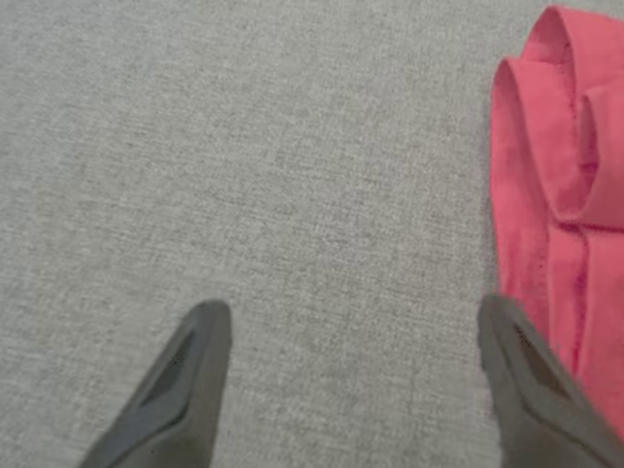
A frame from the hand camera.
* **sensor-to-red hem seen at column 546, row 260 distance:** 0.146 m
* **distance the spot at pixel column 382, row 446 to the red hem seen at column 546, row 260:** 0.059 m
* **Distance (the spot at pixel column 251, row 358, the spot at pixel column 215, row 327):** 0.040 m
* **the spot at pixel column 382, row 446 depth estimate:** 0.124 m
* **the spot at pixel column 251, row 358 vs the spot at pixel column 215, row 327 depth delta:** 0.038 m
* **the spot at pixel column 369, row 67/the spot at pixel column 394, row 188 closer to camera:** The spot at pixel column 394, row 188
* **the spot at pixel column 176, row 80 distance to camera:** 0.194 m
